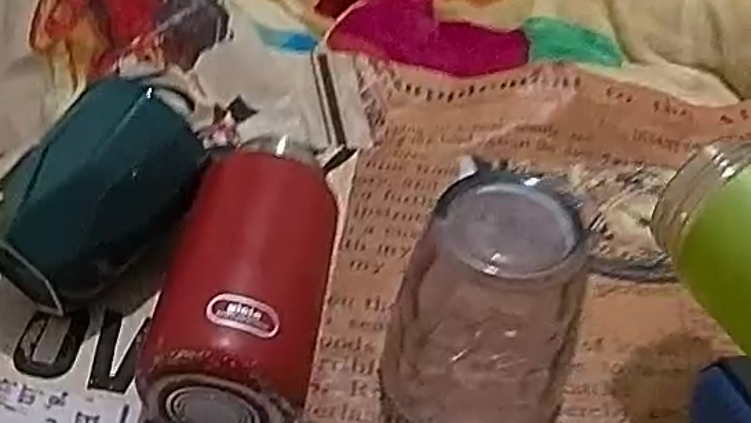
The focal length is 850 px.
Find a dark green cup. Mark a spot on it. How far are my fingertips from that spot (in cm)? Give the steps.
Where the fingertips would meet: pixel (334, 348), depth ≈ 13.1 cm
Dark green cup: pixel (109, 178), depth ≈ 32.3 cm
Forward = object depth - fingertip depth = 32.3 - 13.1 = 19.2 cm
Right of the fingertips ≈ -8.8 cm
Down from the fingertips ≈ -1.5 cm
Total distance = √(forward² + right² + down²) = √(19.2² + (-8.8)² + (-1.5)²) = 21.2 cm
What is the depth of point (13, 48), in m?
0.62
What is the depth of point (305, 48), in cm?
63.8
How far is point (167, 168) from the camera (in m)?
0.34
